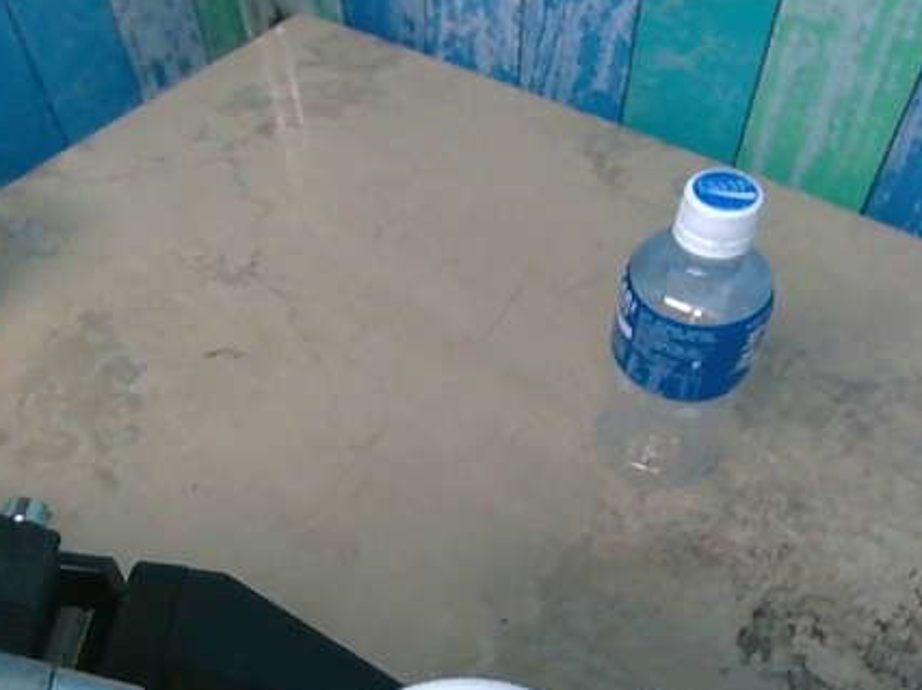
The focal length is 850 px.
[request] Were the photo reflected across its horizontal midline, where would the blue-label bottle at (691, 329) end up, left or right?
[reply] right
[request] If you were moving the blue-label bottle at (691, 329) instead, would you move it right or left, as the camera sees it, to put it dead centre?
[reply] left
